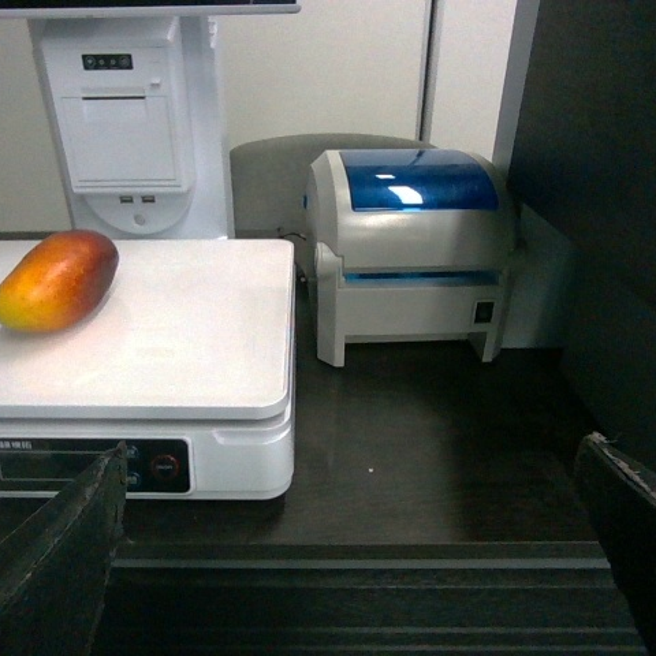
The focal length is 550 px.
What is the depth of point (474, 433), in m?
0.444
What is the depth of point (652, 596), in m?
0.082
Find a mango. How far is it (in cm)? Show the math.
Pixel: (56, 282)
Edges: (27, 254), (88, 315)
Span in pixels = √((88 - 27)² + (315 - 254)²) = 86 px
Physical span ≈ 5.9 cm
Distance from the camera = focal length · physical span / span in pixels = 550 · 5.9 / 86 = 37.7 cm
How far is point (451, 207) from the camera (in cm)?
46.6
